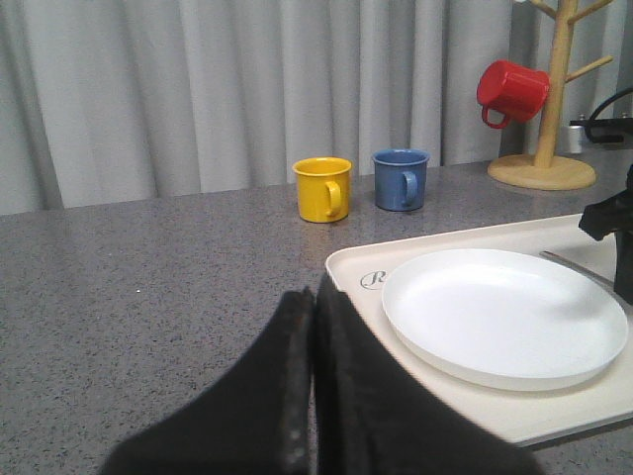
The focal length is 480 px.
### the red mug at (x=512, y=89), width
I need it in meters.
0.096 meters

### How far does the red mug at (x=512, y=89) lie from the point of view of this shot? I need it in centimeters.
68.0 centimeters

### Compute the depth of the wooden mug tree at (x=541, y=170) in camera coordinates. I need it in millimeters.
758 millimeters

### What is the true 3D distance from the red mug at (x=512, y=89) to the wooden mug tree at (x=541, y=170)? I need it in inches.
6.0 inches

